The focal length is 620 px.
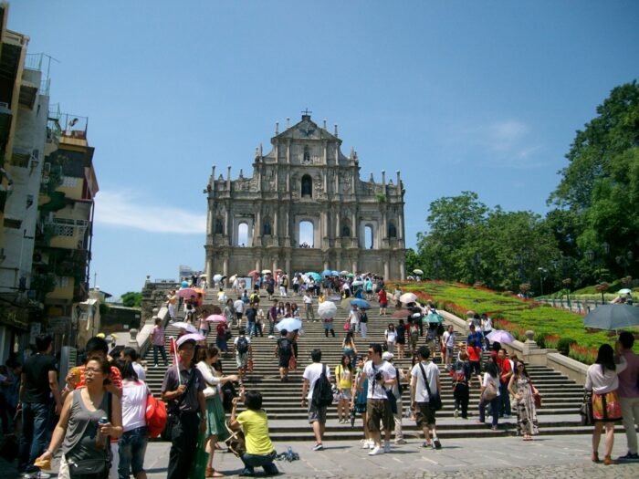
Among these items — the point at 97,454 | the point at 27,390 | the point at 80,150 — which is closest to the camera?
the point at 97,454

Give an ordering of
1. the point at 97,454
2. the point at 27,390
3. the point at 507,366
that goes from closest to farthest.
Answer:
the point at 97,454 < the point at 27,390 < the point at 507,366

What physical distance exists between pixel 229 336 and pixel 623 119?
38819 mm

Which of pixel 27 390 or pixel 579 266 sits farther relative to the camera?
pixel 579 266

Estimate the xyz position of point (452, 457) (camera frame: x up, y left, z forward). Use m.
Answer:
(-3.22, -1.96, 9.13)

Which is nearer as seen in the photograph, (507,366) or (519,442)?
(519,442)

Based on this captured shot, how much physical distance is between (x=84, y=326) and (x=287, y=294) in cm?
1417

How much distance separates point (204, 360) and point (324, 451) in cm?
330

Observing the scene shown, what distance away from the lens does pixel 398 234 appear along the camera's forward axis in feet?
175

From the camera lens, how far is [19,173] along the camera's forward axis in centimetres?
2388

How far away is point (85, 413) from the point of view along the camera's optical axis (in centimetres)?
486

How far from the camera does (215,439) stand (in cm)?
831

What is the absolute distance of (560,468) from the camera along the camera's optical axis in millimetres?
7820

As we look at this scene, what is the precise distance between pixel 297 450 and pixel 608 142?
51120 millimetres

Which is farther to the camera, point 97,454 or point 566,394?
point 566,394

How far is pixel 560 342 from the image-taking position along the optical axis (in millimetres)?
19891

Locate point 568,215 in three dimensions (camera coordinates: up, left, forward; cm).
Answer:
(217, -2270, 5647)

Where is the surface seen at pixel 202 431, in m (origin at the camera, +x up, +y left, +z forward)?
(-2.04, 1.25, 6.59)

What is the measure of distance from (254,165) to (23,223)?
3131 cm

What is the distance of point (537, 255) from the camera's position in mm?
47531

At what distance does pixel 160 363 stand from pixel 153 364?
0.20 meters

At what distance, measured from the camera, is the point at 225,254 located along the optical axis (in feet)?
168

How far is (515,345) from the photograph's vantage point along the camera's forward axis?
20.7 meters
